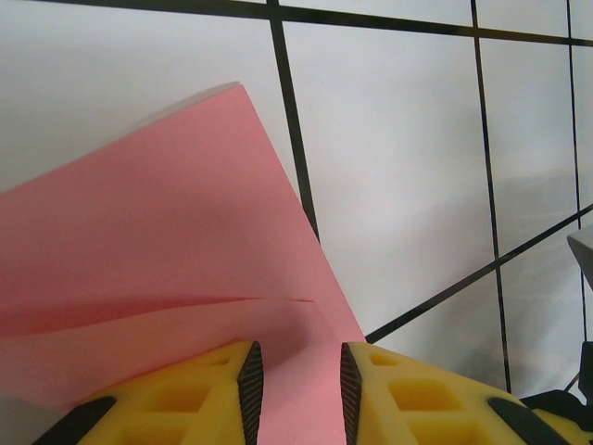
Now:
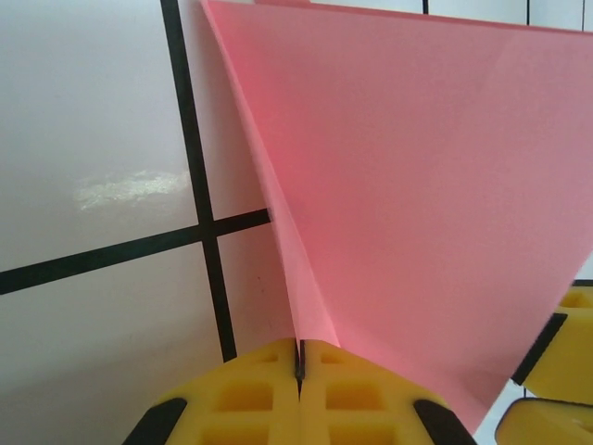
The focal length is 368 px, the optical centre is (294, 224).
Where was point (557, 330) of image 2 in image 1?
out of view
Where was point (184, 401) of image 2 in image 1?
on the gripper
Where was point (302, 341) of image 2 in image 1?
on the gripper
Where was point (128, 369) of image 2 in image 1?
out of view
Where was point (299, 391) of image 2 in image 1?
on the gripper
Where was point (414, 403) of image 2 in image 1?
on the gripper
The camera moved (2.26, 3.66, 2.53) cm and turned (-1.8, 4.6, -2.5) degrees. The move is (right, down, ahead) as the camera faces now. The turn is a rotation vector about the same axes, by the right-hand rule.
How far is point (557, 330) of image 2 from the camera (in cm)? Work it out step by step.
In image 1: out of view, so can't triangulate
Estimated depth ≈ 11.7 cm
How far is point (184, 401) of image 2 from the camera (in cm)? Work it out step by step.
In image 1: it moves with the camera, so can't triangulate
Estimated depth ≈ 6.3 cm
